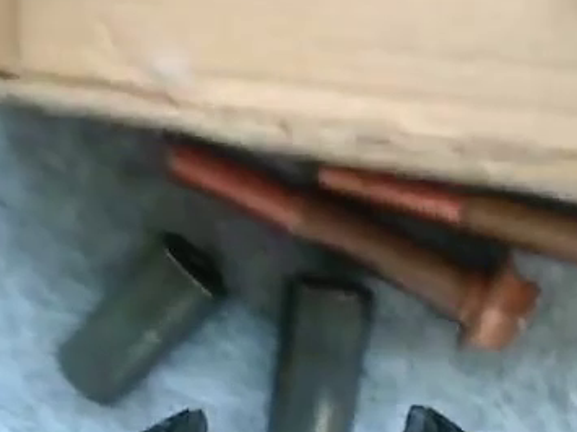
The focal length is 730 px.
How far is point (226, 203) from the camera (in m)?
0.153
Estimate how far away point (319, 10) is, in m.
0.141
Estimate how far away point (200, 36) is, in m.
0.147
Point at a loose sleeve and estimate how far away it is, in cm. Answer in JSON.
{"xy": [317, 369], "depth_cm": 15.3}
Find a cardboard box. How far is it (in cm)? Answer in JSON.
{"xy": [260, 25], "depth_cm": 14.4}
